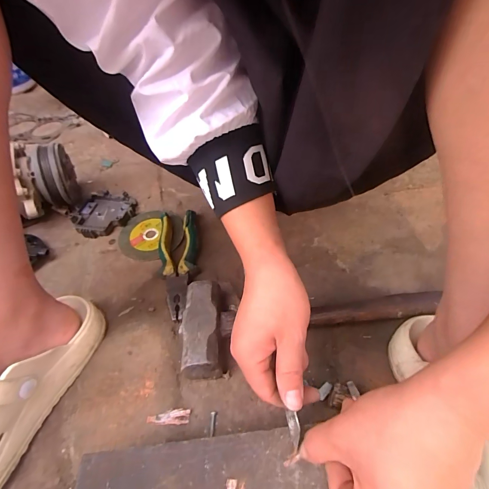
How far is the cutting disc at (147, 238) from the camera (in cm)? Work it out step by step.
Opposite edges: (119, 235), (183, 235)
True size across the view ≈ 10.3 cm
Size in the image = 183 - 119 = 64 px
Focal length ≈ 320 px
Distance from the camera = focal length × true size / size in the image = 320 × 10.3 / 64 = 51.5 cm
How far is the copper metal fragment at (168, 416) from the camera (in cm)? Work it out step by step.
Opposite edges: (147, 417), (189, 417)
True size across the view ≈ 4.3 cm
Size in the image = 189 - 147 = 42 px
Distance from the camera = focal length × true size / size in the image = 320 × 4.3 / 42 = 32.8 cm
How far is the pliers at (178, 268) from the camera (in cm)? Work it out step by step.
Opposite edges: (170, 217), (170, 316)
True size across the view ≈ 14.1 cm
Size in the image = 316 - 217 = 99 px
Distance from the camera = focal length × true size / size in the image = 320 × 14.1 / 99 = 45.6 cm
